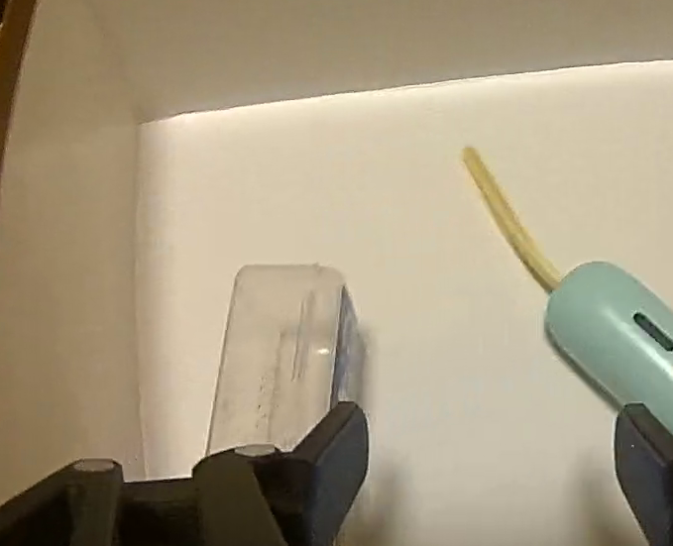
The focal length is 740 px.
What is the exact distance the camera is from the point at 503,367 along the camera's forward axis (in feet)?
0.789

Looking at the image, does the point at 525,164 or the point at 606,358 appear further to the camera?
the point at 525,164

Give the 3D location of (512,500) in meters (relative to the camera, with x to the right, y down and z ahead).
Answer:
(0.053, 0.072, 0.220)

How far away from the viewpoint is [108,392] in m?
0.216

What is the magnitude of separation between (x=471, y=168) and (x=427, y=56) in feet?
0.158

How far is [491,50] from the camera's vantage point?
277mm

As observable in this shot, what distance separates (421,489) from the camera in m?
0.226

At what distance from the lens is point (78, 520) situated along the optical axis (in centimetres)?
8.5

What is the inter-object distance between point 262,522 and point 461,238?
190 millimetres

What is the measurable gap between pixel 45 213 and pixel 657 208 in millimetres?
213

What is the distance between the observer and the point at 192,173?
28.4cm

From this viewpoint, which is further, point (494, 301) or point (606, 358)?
point (494, 301)

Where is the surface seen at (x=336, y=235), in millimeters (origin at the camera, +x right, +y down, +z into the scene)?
(0, -14, 268)

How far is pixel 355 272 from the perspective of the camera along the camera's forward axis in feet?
0.856

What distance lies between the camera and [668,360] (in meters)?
0.204

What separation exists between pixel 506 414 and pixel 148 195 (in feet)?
0.513

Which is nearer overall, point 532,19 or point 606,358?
point 606,358

